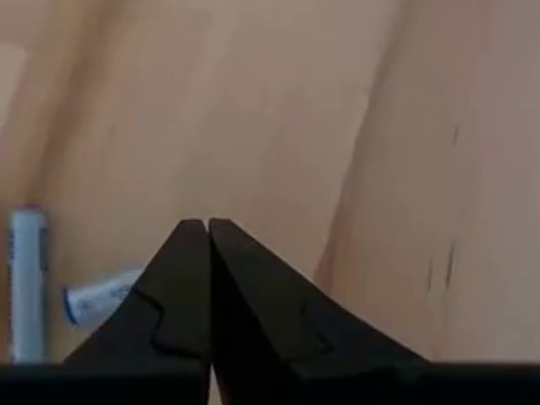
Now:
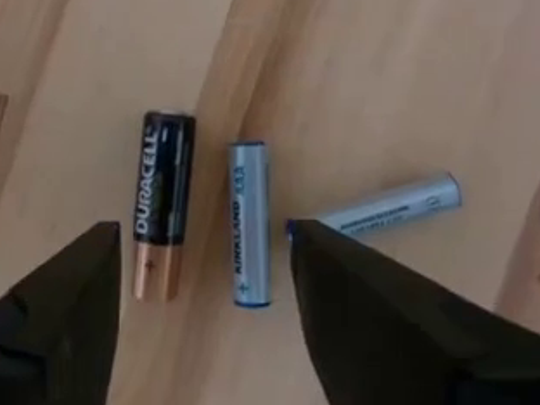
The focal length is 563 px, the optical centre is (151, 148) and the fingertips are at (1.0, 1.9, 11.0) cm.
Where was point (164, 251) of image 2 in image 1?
out of view
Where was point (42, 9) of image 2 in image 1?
out of view
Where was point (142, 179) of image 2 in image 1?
out of view
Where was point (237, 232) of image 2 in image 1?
[11, 299]
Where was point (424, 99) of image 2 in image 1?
[204, 164]
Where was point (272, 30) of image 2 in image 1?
[57, 103]
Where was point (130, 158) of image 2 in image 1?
out of view
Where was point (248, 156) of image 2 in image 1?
[24, 221]
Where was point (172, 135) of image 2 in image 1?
out of view
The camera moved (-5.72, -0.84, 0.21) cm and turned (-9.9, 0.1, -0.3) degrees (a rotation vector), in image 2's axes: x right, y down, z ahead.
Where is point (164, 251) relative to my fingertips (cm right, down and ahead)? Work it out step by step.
Same point in image 1: out of view, so can't triangulate
Estimated depth ~ 14.1 cm
Right of the camera = (x - centre x) * depth / focal length = (164 - 151) * 14.1 / 563 = 0.3 cm
Down from the camera = (y - centre y) * depth / focal length = (251 - 148) * 14.1 / 563 = 2.6 cm
From the fingertips = (right, down, depth) - fingertips = (0.3, 2.6, 14.1) - (1.0, 1.9, 11.0) = (-0.7, 0.7, 3.1) cm
Between the fingers? no
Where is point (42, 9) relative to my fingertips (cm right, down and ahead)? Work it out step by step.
Same point in image 1: out of view, so can't triangulate
Estimated depth ~ 15.1 cm
Right of the camera = (x - centre x) * depth / focal length = (42 - 151) * 15.1 / 563 = -2.9 cm
Down from the camera = (y - centre y) * depth / focal length = (9 - 148) * 15.1 / 563 = -3.7 cm
From the fingertips = (right, down, depth) - fingertips = (-2.9, -3.7, 15.1) - (1.0, 1.9, 11.0) = (-3.9, -5.6, 4.1) cm
Between the fingers? no
